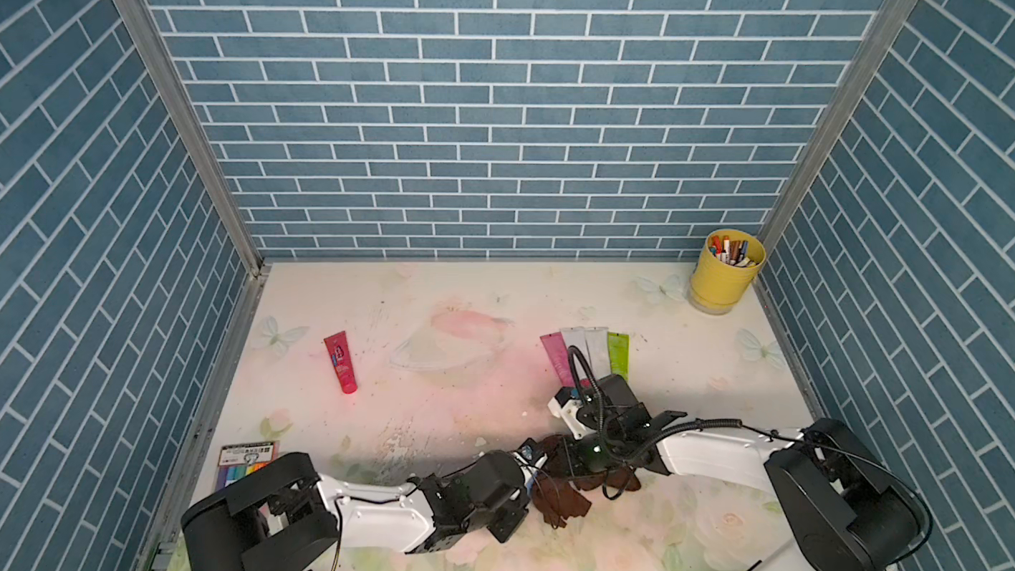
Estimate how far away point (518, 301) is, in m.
1.163
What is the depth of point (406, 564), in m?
0.818
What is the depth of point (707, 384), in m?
1.033
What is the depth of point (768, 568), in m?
0.586
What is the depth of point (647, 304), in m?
1.165
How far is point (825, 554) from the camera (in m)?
0.470
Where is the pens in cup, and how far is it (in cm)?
(735, 252), 109.4 cm
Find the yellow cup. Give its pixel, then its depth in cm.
(728, 261), 109.6 cm
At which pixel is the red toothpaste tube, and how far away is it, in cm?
(338, 347), 105.8 cm
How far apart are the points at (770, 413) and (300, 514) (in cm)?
86.7
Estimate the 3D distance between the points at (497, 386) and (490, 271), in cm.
31.1
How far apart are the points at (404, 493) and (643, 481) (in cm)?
47.0
